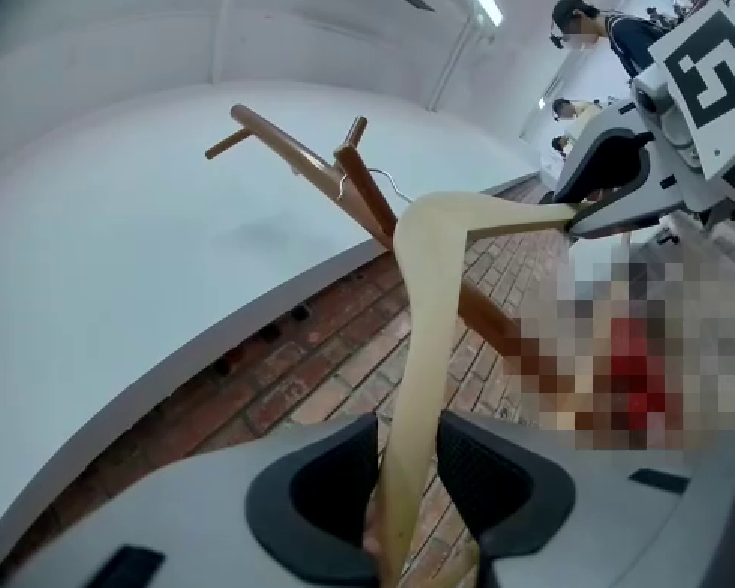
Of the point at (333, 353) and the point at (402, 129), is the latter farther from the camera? Yep.
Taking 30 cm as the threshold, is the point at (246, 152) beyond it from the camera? Yep.
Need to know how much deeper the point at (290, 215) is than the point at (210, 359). 12.5 cm.
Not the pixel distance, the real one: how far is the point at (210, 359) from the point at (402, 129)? 146.1 cm.
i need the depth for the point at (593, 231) 12.3 cm.
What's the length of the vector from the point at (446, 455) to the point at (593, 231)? 19.2 cm.
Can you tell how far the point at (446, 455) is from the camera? 7.7 cm.
